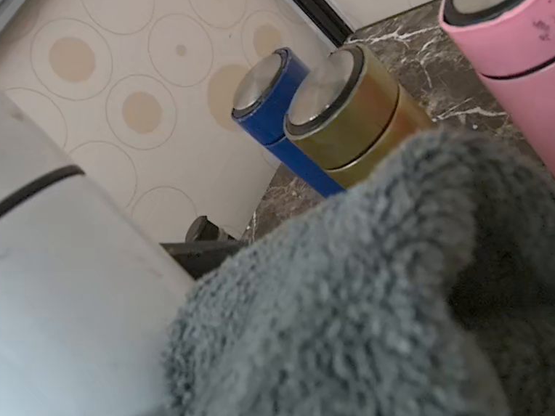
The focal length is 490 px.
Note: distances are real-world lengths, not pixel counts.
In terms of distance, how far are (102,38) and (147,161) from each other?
17.3 cm

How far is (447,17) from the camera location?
0.207 meters

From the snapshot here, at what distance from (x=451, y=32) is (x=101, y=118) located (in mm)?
597

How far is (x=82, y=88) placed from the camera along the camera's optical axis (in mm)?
688

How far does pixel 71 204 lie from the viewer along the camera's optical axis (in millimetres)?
98

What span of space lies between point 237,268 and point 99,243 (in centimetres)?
3.5

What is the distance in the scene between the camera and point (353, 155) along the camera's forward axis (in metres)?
0.258

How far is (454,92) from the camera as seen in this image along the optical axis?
21.19 inches

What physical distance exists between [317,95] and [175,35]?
553mm

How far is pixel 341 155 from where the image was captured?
25.9cm

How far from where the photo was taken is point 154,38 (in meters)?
0.734

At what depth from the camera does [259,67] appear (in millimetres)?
359

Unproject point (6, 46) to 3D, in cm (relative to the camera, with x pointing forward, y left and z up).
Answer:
(63.8, 34.7, 19.5)

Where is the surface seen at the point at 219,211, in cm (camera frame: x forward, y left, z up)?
(79.7, 9.1, -0.4)

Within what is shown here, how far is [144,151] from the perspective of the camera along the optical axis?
73.4 cm

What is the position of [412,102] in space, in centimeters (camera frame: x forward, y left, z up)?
(26.7, -7.6, 5.5)
